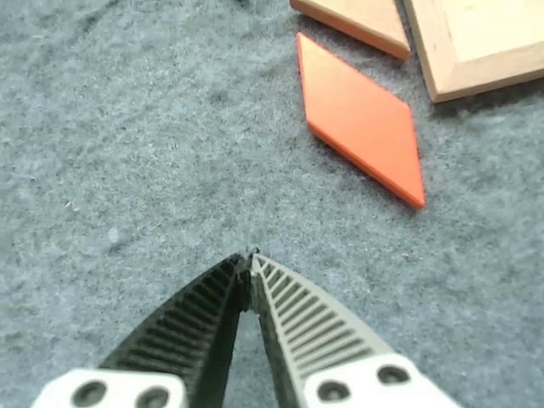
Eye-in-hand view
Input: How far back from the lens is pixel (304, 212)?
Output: around 140 mm
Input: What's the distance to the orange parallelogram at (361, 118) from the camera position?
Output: around 130 mm
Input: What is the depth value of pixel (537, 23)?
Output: around 130 mm
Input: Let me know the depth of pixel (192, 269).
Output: around 144 mm
